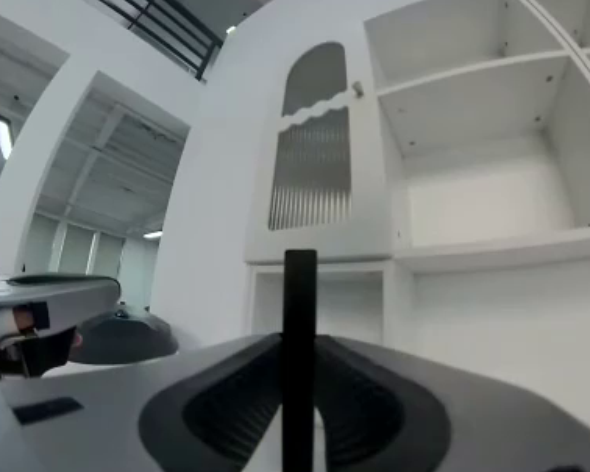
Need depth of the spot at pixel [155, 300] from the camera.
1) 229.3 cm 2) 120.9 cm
2
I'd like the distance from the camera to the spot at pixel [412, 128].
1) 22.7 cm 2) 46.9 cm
2
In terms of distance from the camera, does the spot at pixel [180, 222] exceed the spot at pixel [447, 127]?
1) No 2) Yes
2
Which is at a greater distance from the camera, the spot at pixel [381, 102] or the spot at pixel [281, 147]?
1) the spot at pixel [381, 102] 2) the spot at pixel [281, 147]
2
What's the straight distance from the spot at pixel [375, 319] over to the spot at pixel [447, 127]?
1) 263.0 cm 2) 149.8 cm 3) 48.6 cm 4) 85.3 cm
3
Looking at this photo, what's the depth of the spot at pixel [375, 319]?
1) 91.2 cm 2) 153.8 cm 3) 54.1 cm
3
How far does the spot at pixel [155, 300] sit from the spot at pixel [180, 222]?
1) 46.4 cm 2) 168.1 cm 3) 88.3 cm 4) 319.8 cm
1
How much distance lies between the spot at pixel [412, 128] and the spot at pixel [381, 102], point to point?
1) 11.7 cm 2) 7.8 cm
1
